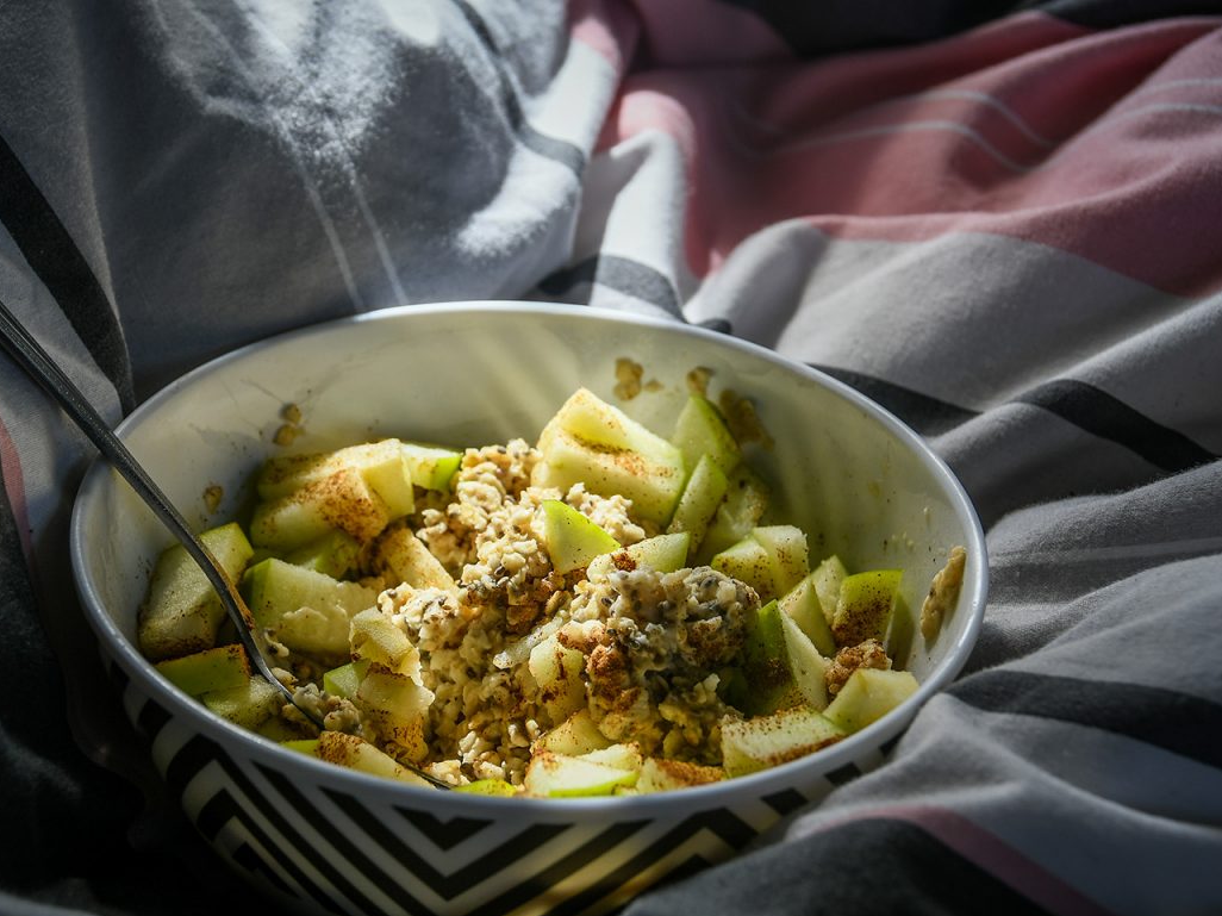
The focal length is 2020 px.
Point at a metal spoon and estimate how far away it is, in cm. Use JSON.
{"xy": [32, 365], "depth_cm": 33.6}
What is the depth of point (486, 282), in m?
0.41
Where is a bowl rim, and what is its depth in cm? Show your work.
Position in the image: (540, 808)
Endpoints: (75, 586), (983, 608)
Size in pixels = √((983 − 75)² + (608 − 586)²) = 908 px
True size ≈ 13.9 cm
Depth = focal length × true size ÷ size in pixels = 2020 × 13.9 ÷ 908 = 30.9 cm
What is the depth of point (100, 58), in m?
0.37
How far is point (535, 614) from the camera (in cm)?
35.8
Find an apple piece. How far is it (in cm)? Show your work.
Position in the image: (610, 458)
Endpoints: (544, 428), (680, 490)
Size in pixels = √((680 − 544)² + (490 − 428)²) = 149 px
True size ≈ 2.8 cm
Depth = focal length × true size ÷ size in pixels = 2020 × 2.8 ÷ 149 = 38.0 cm
